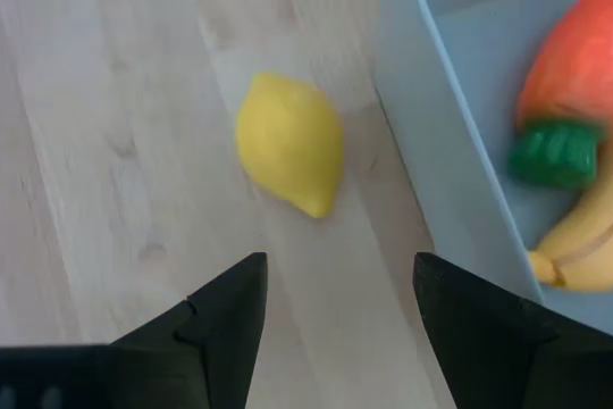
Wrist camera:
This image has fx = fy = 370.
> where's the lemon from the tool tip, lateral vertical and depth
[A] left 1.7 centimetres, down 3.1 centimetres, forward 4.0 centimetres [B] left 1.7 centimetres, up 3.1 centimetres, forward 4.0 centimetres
B
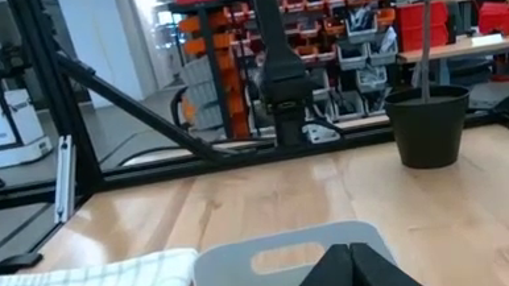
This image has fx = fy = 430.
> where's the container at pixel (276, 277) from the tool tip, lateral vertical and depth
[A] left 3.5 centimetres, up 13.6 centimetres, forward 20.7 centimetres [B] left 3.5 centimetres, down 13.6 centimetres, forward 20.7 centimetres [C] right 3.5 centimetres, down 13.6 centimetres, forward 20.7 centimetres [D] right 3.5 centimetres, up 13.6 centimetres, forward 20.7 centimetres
B
